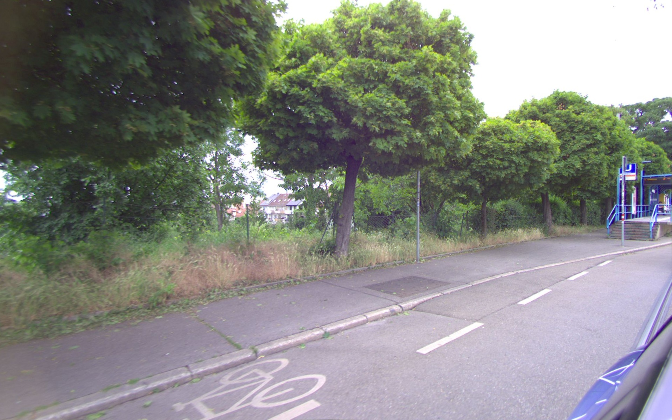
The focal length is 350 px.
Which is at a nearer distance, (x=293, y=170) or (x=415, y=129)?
(x=415, y=129)

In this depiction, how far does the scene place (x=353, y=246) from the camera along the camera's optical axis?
9804 mm

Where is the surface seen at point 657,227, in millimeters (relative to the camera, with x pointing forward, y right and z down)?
(17982, 16843, 1082)

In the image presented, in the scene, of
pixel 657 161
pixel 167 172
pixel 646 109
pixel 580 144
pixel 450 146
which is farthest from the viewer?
pixel 646 109

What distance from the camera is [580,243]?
14.5 meters

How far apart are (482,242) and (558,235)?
325 inches

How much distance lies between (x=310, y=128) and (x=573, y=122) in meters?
15.2

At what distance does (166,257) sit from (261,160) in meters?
3.29

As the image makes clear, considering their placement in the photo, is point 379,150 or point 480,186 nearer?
point 379,150

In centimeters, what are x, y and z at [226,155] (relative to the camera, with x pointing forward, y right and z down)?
(2033, -614, -286)

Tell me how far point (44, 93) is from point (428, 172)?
11046 millimetres

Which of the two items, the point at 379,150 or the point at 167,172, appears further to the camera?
the point at 167,172

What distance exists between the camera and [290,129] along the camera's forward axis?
280 inches

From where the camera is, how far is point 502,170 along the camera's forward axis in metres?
11.4

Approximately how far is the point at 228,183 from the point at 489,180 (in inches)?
692

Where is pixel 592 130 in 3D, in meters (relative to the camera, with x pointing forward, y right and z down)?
(15.85, 11.88, -3.30)

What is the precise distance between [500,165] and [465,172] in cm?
113

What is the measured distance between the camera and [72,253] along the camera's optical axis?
19.9 feet

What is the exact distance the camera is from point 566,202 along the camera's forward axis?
73.2ft

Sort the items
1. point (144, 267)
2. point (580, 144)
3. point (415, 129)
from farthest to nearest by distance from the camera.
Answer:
point (580, 144)
point (415, 129)
point (144, 267)

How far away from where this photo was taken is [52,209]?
12626 mm

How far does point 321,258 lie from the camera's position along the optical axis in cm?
873

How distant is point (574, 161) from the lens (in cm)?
1582
